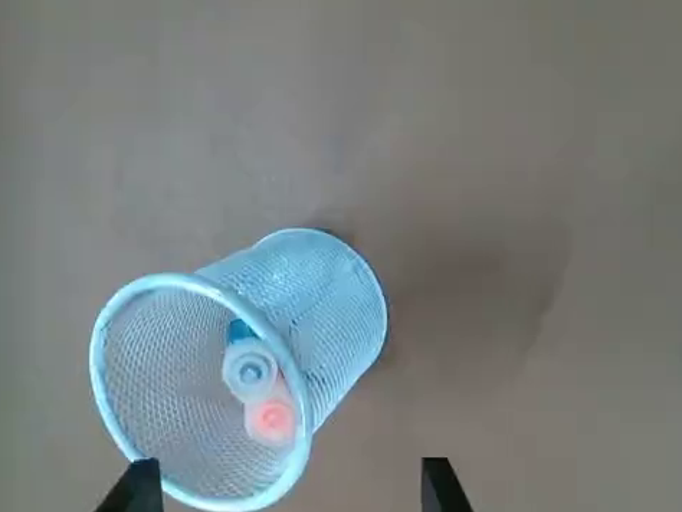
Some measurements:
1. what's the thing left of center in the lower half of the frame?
It's a light blue mesh cup, like a pen holder.
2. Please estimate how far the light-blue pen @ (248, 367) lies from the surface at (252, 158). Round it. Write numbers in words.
Twelve centimetres.
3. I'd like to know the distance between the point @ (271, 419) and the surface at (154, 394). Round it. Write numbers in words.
Six centimetres.
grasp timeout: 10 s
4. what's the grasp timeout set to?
10 s
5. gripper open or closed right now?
Open
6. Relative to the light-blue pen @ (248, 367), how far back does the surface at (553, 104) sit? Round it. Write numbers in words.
Three centimetres.
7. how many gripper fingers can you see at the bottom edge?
Two gripper fingers are visible.
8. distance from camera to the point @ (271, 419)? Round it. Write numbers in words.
Eighteen centimetres.
